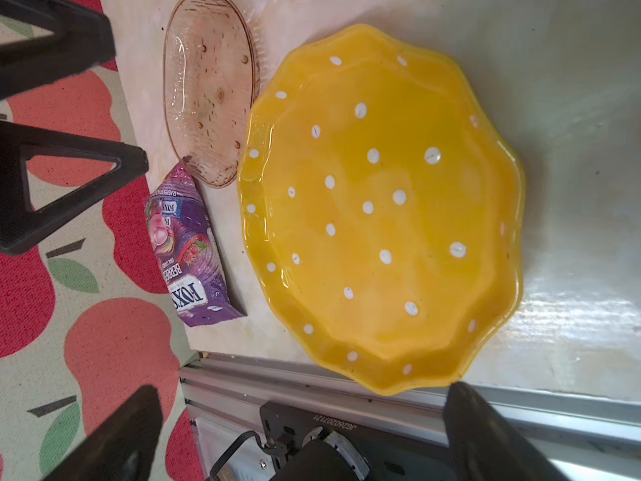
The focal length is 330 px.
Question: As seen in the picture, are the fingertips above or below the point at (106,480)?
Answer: Above.

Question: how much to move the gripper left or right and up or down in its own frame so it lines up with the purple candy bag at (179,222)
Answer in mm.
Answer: 119 millimetres to the left, then 72 millimetres down.

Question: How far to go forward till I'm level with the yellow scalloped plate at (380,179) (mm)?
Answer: Approximately 116 millimetres.

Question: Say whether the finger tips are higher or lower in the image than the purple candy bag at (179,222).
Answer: Lower.

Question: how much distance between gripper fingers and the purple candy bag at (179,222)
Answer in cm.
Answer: Approximately 27.2 centimetres.

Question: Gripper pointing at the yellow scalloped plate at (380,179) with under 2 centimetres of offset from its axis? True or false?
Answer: False.

